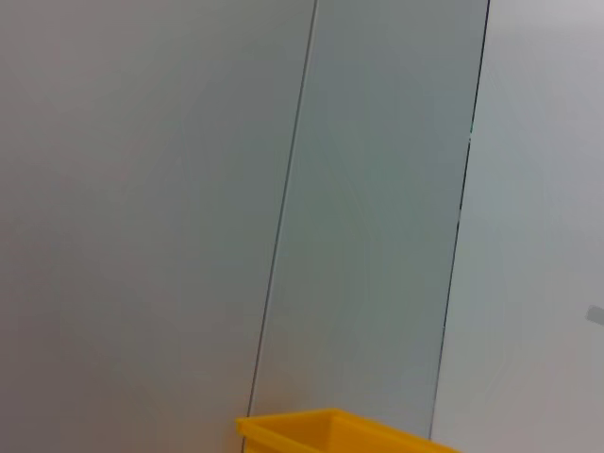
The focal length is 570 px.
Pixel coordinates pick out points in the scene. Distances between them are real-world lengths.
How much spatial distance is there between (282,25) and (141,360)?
1.031 feet

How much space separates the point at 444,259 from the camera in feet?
2.684

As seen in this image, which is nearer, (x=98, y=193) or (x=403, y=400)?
(x=98, y=193)

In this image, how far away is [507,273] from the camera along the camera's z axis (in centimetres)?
80.0

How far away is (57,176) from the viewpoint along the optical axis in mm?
366

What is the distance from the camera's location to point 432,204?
77.9 centimetres

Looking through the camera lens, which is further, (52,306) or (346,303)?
(346,303)

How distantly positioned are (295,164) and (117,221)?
0.200 metres

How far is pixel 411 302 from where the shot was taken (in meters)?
0.747

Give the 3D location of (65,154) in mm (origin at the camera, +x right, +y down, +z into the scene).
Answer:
(-147, -48, 370)

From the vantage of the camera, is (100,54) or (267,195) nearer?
(100,54)

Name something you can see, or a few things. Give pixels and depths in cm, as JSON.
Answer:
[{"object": "trash can", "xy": [329, 432], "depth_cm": 56.7}]

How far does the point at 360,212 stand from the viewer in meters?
0.642

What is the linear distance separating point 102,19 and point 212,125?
0.115 meters

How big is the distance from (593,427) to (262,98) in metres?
0.573

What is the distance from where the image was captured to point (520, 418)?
29.96 inches

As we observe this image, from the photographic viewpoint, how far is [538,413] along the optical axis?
0.750 metres

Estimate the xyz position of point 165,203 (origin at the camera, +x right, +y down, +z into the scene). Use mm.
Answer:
(-97, -19, 432)
